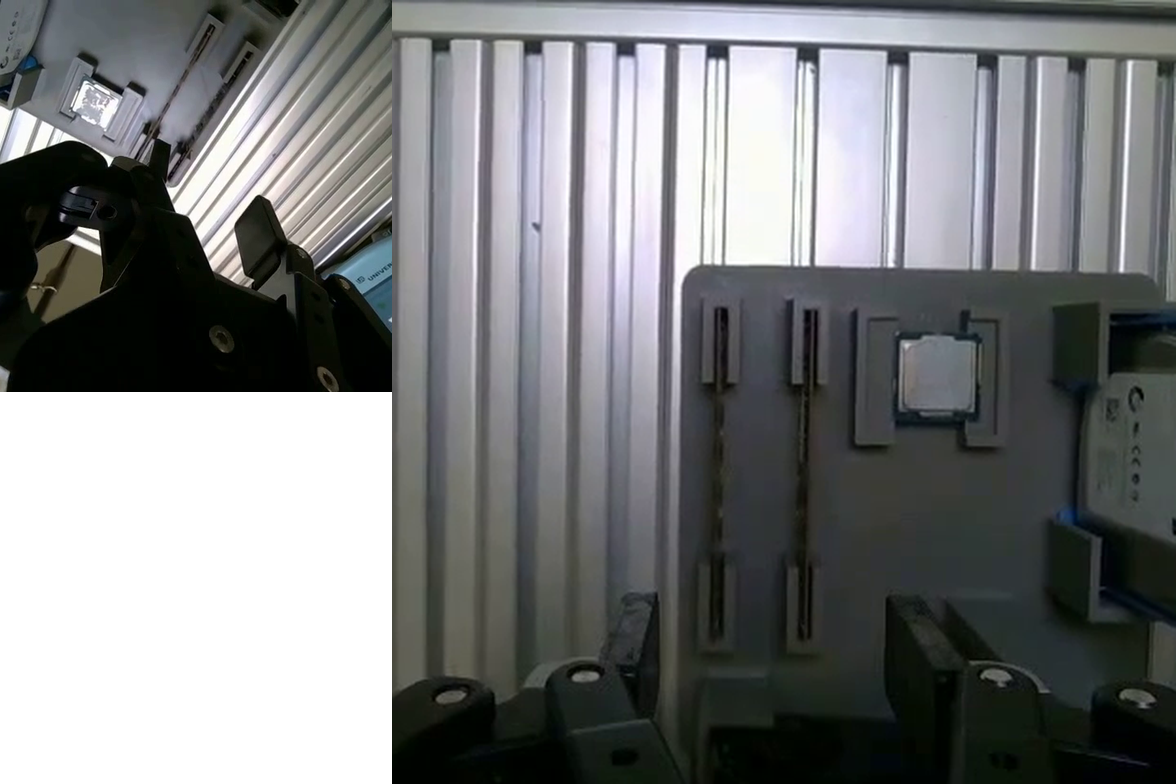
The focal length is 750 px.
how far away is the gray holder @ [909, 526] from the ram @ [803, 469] 5.3 cm
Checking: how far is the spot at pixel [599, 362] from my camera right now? 32.0 cm
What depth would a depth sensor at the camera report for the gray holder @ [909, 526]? 33.1 cm
